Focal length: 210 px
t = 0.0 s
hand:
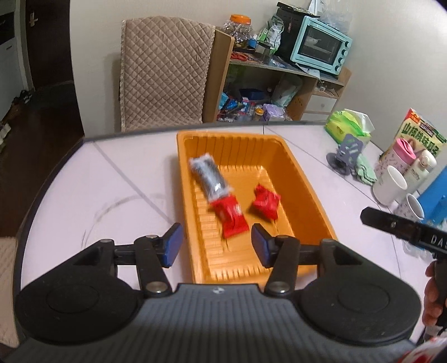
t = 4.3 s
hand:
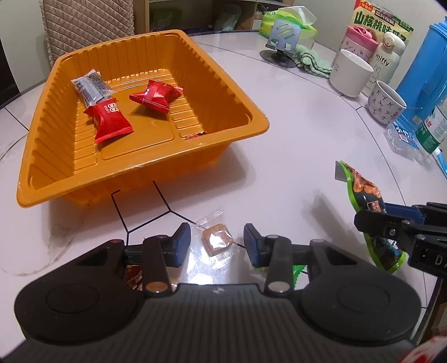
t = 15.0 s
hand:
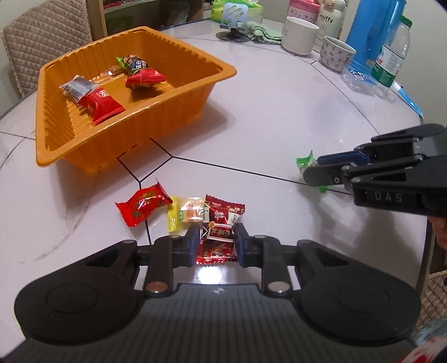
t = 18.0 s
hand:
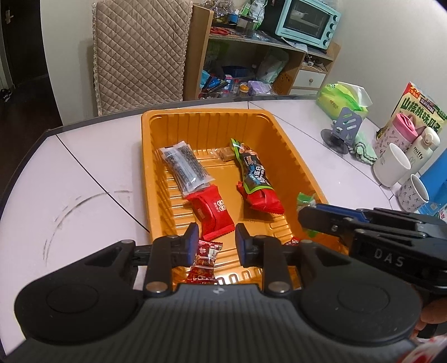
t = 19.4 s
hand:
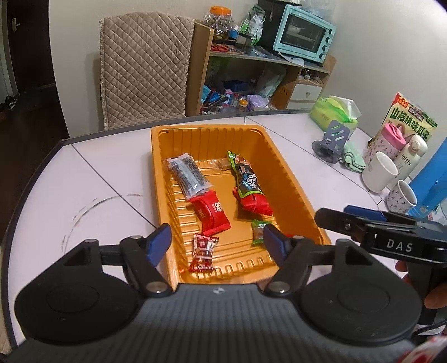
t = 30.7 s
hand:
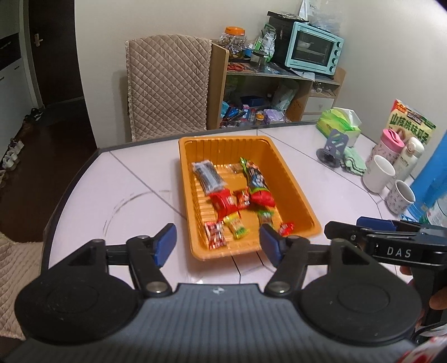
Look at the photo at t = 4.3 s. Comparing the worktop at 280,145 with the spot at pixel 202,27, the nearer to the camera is the worktop at 280,145.
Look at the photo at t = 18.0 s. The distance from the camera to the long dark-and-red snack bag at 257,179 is 29.5 cm.
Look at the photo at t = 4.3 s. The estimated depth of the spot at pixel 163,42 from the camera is 28.3 cm.
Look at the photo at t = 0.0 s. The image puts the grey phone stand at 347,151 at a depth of 46.3 cm.
